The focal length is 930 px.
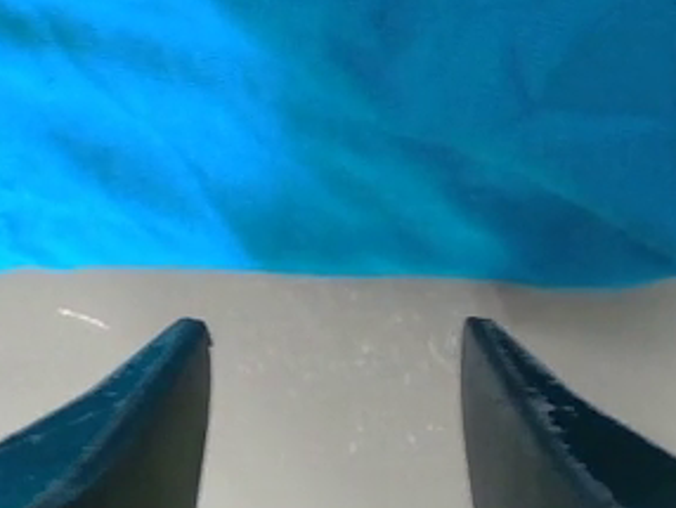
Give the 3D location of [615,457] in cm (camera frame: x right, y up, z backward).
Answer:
(2.7, -2.0, -9.0)

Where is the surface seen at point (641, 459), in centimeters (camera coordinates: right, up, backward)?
(2.9, -2.0, -9.0)

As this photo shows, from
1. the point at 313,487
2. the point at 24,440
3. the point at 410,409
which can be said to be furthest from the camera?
the point at 313,487

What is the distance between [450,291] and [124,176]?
57 millimetres

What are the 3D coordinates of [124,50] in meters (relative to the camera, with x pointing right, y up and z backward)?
(-0.032, 0.031, -0.139)

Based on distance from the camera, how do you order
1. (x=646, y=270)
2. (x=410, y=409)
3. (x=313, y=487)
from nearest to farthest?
(x=646, y=270) → (x=410, y=409) → (x=313, y=487)

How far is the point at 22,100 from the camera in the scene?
15.2 centimetres

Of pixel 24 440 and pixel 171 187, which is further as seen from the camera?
pixel 171 187

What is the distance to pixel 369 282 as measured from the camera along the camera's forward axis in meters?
0.16

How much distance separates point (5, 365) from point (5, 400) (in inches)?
0.50

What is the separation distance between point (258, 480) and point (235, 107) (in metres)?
0.10

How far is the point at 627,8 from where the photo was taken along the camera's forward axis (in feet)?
0.31

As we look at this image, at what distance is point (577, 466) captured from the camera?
0.287 feet

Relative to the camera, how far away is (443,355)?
6.42 inches

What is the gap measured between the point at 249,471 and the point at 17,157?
0.08m

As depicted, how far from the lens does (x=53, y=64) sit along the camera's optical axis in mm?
145

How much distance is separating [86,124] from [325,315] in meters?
0.05

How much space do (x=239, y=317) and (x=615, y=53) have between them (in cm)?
9.7

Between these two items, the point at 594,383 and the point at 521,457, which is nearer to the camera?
the point at 521,457

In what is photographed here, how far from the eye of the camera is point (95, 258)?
17.0 centimetres

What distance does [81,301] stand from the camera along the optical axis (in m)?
0.19

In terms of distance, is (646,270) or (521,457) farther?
(646,270)

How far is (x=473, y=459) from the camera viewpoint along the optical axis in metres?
0.13
